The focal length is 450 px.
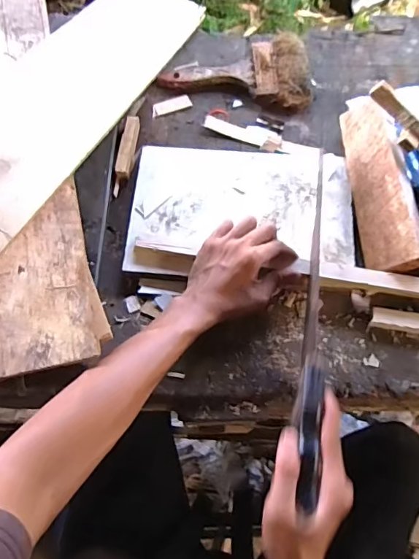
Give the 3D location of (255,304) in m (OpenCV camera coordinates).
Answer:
(0.051, 0.028, 0.505)

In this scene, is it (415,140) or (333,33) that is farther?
(333,33)

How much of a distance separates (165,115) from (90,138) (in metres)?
0.179

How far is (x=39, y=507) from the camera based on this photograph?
12.70 inches

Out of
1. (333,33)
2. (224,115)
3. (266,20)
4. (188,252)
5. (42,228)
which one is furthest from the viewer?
(266,20)

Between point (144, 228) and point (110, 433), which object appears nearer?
point (110, 433)

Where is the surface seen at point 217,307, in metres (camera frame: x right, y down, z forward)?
(0.009, 0.031, 0.489)

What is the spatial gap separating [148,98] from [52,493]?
54.6 cm

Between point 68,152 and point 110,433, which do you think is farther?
point 68,152

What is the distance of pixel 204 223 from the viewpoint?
567 millimetres

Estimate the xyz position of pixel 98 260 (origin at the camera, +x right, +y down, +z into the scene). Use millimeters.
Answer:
(-136, -24, 550)

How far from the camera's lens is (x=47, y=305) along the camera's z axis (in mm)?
429

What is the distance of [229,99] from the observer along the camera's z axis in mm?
674

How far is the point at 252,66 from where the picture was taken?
26.58 inches

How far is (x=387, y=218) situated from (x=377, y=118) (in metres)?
0.145

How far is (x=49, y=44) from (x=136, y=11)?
0.151 m

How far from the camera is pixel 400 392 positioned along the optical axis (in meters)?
0.509

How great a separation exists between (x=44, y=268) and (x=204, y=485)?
2.854 feet

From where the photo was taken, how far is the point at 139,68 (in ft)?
1.988

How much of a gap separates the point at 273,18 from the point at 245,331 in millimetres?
2009

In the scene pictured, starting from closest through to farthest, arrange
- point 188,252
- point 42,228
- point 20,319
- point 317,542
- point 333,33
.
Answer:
point 317,542, point 20,319, point 42,228, point 188,252, point 333,33

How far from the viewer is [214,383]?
0.508m

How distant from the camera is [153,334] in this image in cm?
44.5
